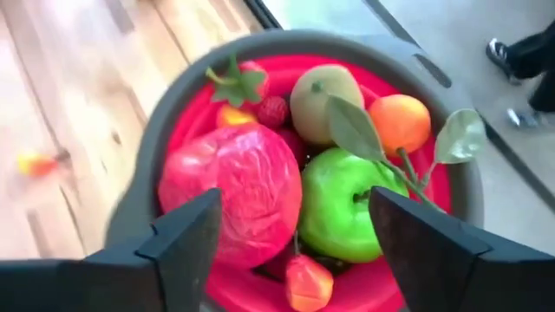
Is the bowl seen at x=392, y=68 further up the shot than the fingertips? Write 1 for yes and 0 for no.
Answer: 1.
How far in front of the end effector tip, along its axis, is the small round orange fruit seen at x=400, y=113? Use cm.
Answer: 8 cm.
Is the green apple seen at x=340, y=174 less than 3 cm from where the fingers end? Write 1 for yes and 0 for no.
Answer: 0
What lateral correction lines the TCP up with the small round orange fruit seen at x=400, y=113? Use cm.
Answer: 7 cm to the right.
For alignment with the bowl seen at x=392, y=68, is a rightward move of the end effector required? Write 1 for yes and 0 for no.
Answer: 1
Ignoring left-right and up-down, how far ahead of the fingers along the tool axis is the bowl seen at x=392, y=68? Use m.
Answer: 0.11 m.
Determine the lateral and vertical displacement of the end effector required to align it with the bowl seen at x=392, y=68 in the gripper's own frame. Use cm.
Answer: 7 cm to the right, 4 cm up.
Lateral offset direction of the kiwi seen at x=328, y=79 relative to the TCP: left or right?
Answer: Right.
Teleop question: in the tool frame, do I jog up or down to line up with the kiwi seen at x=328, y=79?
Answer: Up.
